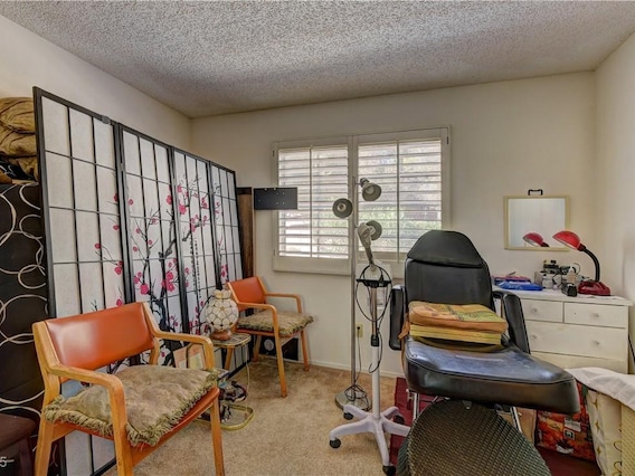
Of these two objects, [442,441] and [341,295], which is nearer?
[442,441]

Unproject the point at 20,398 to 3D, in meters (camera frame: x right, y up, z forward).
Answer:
(-1.36, -0.73, 1.41)

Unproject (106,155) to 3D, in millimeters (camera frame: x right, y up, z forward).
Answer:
(-1295, 505, 1919)

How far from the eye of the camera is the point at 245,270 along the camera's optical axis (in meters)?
3.26

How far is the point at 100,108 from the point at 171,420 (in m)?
2.27

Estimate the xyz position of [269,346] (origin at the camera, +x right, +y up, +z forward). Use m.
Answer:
(-0.48, -1.09, 3.23)

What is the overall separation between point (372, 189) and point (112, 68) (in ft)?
6.98

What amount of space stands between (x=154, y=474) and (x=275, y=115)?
295 centimetres

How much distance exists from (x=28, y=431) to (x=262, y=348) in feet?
6.84

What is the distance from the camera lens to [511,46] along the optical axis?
2185 millimetres

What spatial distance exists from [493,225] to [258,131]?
232 cm

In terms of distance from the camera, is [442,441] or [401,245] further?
[401,245]

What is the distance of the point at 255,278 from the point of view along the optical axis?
3097 mm

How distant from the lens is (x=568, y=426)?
6.25 feet

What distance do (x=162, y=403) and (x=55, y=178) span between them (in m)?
1.24

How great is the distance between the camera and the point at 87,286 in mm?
1702

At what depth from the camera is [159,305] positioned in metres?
2.20

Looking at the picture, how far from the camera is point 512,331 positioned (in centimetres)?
181

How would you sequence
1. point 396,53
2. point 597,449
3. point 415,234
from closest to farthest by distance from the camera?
point 597,449
point 396,53
point 415,234

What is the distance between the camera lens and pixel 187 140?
3.41 metres

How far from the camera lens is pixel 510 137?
8.76 feet

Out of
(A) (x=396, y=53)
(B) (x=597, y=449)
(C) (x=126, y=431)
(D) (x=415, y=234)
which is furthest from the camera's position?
(D) (x=415, y=234)

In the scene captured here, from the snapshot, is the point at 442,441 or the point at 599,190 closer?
the point at 442,441
